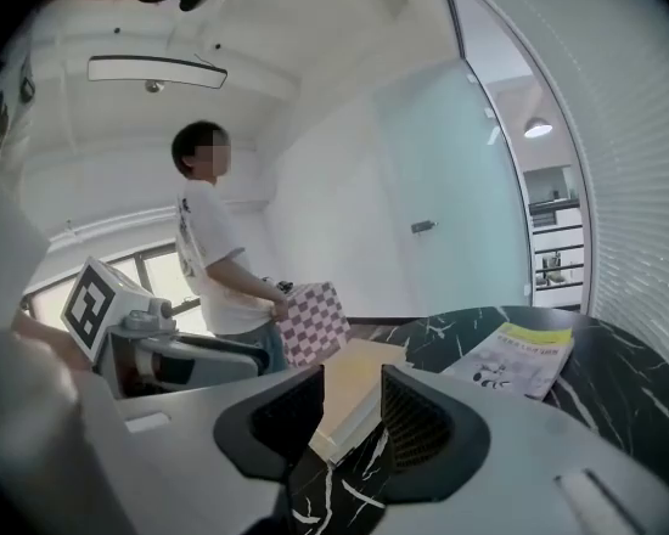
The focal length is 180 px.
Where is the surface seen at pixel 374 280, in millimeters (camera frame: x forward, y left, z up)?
(1891, -415, -134)

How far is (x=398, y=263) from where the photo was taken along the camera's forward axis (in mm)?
1659

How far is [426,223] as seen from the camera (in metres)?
1.372

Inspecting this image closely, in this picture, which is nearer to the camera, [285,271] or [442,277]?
[442,277]

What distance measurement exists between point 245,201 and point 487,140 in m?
2.883

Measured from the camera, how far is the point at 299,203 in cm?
232.9

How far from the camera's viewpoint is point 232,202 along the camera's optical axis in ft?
7.762

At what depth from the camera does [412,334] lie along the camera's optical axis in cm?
49.8

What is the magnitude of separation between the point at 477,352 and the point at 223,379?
1.469 ft

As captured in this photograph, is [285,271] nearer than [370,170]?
No

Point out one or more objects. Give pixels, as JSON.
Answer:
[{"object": "plain book", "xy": [363, 377]}]

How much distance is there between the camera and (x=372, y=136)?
1.507 m

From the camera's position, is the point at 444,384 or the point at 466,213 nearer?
the point at 444,384

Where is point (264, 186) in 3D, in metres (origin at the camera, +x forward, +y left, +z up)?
(2.750, 1.123, 1.281)

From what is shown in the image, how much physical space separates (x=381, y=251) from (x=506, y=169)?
1.282 meters

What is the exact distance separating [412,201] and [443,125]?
68.5cm

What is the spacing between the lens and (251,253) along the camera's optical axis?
2.761 meters

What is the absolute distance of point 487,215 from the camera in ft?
3.580
